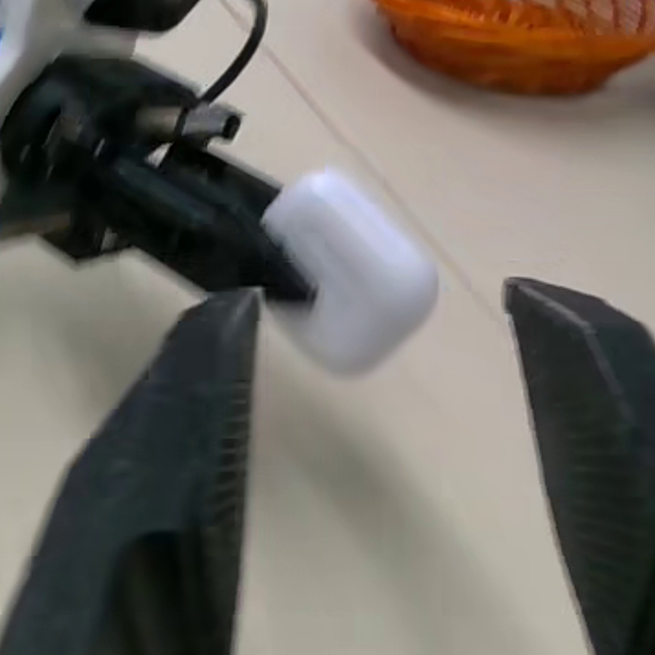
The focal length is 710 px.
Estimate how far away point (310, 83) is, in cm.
54.1
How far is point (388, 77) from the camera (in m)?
0.566
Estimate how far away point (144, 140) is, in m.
0.240
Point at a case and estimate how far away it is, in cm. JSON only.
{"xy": [355, 274], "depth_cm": 20.6}
